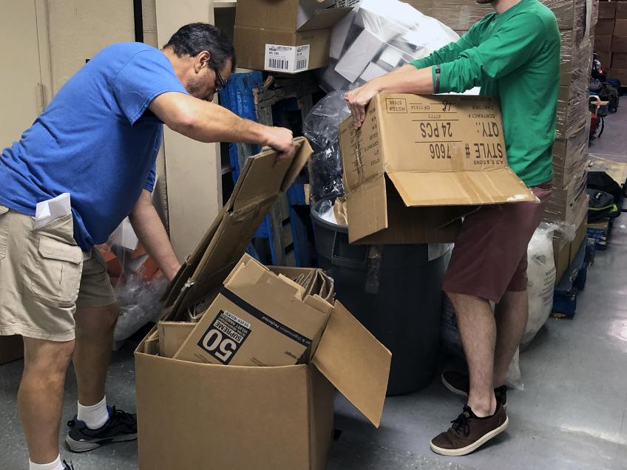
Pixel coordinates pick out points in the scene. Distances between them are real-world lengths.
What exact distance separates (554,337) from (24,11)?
8.34ft

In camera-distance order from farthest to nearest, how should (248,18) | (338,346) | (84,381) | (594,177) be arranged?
(594,177) → (248,18) → (84,381) → (338,346)

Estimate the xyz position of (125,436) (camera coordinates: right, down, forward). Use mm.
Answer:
(-595, 636, 2361)

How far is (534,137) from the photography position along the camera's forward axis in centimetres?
218

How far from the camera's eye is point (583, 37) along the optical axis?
3185 mm

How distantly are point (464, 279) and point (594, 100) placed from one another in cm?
394

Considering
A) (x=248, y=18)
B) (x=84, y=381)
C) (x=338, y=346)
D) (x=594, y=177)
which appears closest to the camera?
(x=338, y=346)

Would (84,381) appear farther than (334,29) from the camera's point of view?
No

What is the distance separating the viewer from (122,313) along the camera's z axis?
9.14ft

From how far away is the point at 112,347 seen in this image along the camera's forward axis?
2.33 metres

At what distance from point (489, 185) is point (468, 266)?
11.7 inches

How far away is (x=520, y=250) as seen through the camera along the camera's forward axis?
7.37ft

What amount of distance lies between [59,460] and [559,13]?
7.93ft

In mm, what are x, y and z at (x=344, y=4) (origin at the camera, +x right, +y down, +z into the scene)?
(119, -876, 2818)

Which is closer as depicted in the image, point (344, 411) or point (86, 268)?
point (86, 268)

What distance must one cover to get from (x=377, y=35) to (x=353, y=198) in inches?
37.1

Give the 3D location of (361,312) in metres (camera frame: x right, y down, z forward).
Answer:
(0.16, 0.26, 2.54)

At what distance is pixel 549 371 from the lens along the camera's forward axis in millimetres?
2862

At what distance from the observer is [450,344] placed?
281 centimetres

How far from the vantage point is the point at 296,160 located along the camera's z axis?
6.56ft

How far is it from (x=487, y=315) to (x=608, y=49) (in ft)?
29.7

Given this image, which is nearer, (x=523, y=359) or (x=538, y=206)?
(x=538, y=206)

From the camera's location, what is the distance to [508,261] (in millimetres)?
2224
